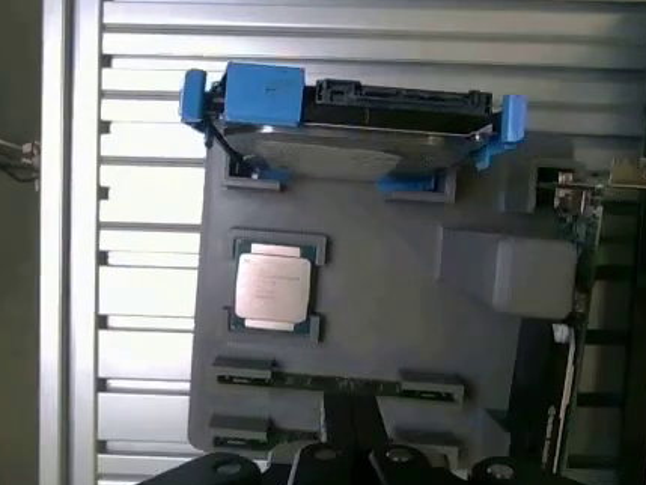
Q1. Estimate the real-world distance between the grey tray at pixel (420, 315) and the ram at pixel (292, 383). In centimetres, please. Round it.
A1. 9

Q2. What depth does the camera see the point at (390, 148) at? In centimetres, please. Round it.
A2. 23

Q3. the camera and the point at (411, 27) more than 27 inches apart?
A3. Nope

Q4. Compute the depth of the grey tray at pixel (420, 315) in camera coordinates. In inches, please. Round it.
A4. 14

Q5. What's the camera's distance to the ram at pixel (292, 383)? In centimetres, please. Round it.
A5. 36

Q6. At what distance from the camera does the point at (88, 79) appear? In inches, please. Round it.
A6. 14

